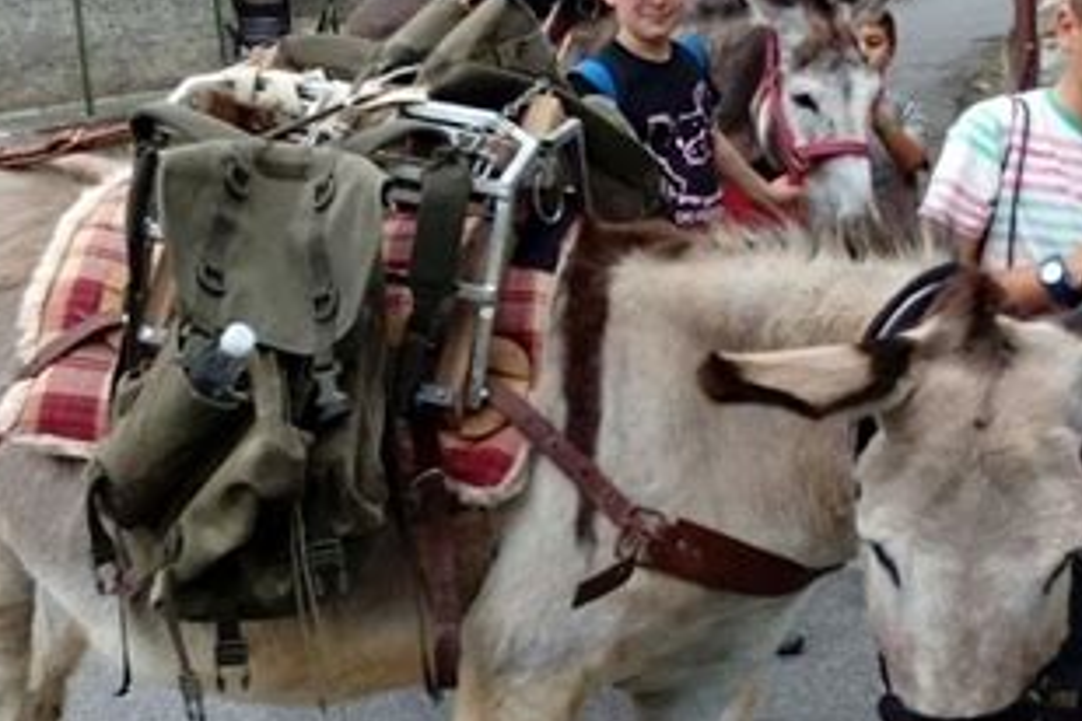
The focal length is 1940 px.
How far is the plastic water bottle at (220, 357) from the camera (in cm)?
263.1
